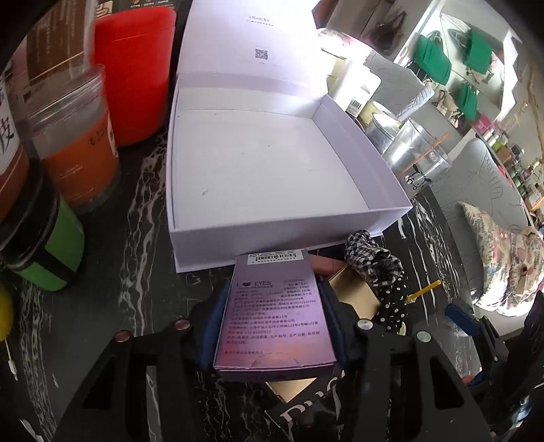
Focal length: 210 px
Please tell me whether the spot at column 257, row 322 or the red canister @ column 136, row 74 is farther from the camera. Reply in plain English.
Between the spot at column 257, row 322 and the red canister @ column 136, row 74, the object deeper in the scene is the red canister @ column 136, row 74.
The open white box @ column 269, row 163 or the spot at column 255, row 364, farther from camera? Reply in plain English.
Measured from the camera, the farther of the open white box @ column 269, row 163 and the spot at column 255, row 364 is the open white box @ column 269, row 163.
How far into the scene is the spot at column 134, row 218, counting from the camera (cm)? Roughly is fine. Reply in plain English.
The spot at column 134, row 218 lies at roughly 15 centimetres from the camera.
How far is the spot at column 277, row 319 from me, looking through this camera (cm)? Roughly is fine. Reply in plain English.
The spot at column 277, row 319 appears at a camera distance of 9 centimetres.
Find the distance between the spot at column 332, row 80 and the camera. Answer in cm. Roughly is fine. Reply in plain English.
The spot at column 332, row 80 is at a depth of 30 centimetres.
Who's closer to the camera, the spot at column 342, row 149 or the spot at column 241, row 283? Reply in plain English.
Of the spot at column 342, row 149 and the spot at column 241, row 283, the camera is closer to the spot at column 241, row 283.
